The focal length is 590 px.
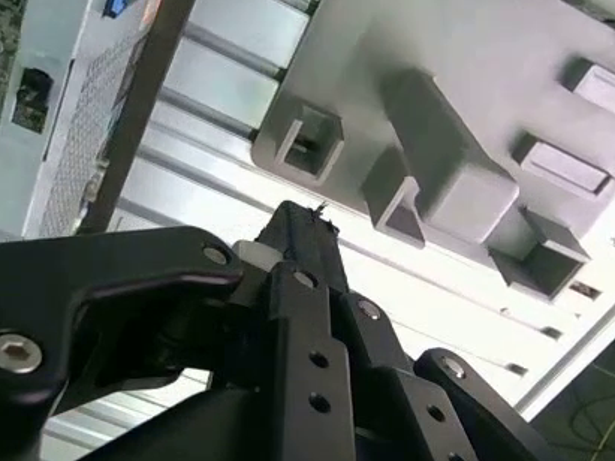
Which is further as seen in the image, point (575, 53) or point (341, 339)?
point (575, 53)

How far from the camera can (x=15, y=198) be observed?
19.2 cm

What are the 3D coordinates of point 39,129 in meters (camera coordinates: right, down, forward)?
(-0.084, -0.032, 0.182)

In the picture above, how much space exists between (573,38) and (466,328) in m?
0.204

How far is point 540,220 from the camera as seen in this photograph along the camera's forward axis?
1.240 ft

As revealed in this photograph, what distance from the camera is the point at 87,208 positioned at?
0.357m

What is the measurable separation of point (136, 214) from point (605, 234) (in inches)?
12.11

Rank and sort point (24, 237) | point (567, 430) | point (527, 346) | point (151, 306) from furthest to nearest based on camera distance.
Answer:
point (567, 430) > point (527, 346) > point (24, 237) > point (151, 306)

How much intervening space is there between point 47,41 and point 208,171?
204 mm

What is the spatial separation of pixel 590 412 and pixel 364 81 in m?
1.535

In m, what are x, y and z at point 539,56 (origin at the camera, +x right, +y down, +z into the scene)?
(0.126, -0.095, 0.340)

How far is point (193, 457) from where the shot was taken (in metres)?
0.072

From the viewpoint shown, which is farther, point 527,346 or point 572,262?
point 527,346

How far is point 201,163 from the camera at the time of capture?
36.9 centimetres

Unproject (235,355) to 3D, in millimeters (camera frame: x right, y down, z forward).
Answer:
(-13, 23, 107)

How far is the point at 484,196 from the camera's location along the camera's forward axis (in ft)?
0.740

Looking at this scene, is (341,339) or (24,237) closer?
(341,339)

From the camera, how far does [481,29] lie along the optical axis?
0.332m

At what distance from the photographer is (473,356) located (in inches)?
17.68

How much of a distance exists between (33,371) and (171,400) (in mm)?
416

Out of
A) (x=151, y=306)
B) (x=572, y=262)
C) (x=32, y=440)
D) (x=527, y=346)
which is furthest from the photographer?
(x=527, y=346)

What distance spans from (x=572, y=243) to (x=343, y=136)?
0.153 metres

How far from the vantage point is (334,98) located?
348 millimetres
